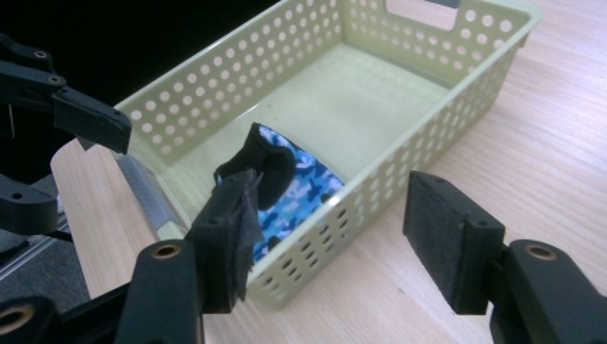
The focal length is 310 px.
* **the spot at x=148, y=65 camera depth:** 94.0cm.
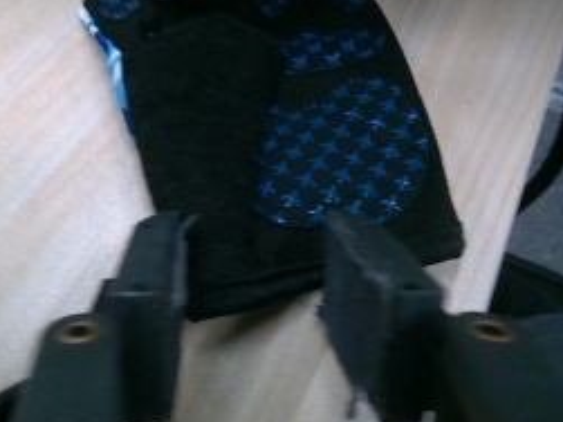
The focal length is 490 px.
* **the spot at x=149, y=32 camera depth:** 12.1cm.
